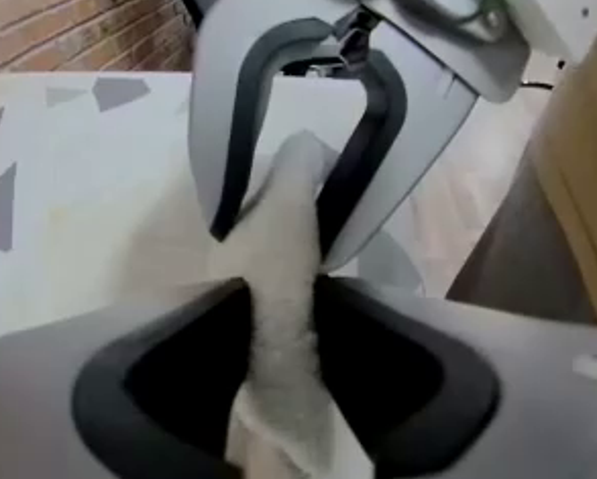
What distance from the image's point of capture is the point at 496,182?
117.4 cm

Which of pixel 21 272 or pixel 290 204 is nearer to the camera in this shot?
pixel 290 204

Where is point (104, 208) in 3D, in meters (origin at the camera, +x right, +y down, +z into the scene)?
(-0.131, -0.014, 0.187)

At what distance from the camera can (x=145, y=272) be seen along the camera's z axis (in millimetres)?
166

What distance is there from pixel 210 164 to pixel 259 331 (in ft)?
0.213

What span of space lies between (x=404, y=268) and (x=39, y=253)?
0.722 feet

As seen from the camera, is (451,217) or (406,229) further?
(451,217)

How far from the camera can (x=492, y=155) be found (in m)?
1.268

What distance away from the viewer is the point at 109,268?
164mm

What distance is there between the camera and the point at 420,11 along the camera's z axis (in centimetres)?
8.9

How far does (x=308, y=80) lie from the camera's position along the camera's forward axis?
0.286 meters

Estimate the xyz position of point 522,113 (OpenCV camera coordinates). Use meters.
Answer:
(1.336, -0.628, 1.489)

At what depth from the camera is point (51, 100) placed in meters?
0.263

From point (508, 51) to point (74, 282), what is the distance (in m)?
0.248

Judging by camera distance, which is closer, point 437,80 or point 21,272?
point 437,80

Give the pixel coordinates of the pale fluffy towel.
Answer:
(300, 441)

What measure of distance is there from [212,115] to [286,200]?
0.145 ft

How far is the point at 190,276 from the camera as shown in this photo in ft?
0.544
